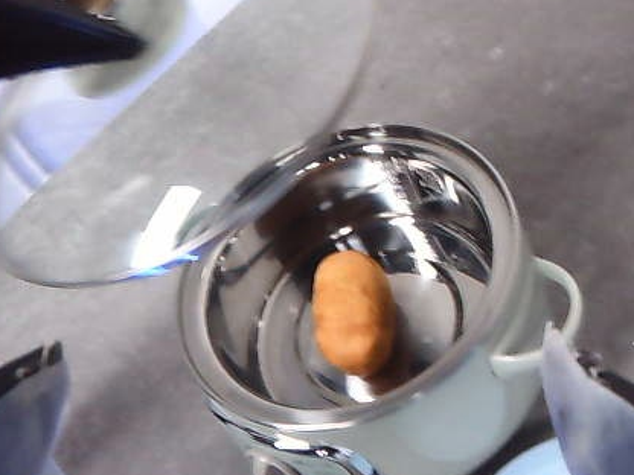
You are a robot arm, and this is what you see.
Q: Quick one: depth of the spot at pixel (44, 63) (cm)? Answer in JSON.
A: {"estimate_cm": 30.7}
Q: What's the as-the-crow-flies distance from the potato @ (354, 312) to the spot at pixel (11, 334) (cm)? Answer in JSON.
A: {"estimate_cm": 43.5}
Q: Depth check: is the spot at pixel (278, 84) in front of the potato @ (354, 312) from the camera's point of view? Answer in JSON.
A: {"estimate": false}
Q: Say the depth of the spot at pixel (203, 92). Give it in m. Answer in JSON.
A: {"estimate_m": 0.855}
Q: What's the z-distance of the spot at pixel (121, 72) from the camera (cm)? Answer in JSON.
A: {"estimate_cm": 32.8}
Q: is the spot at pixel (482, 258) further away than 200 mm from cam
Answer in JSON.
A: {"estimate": true}
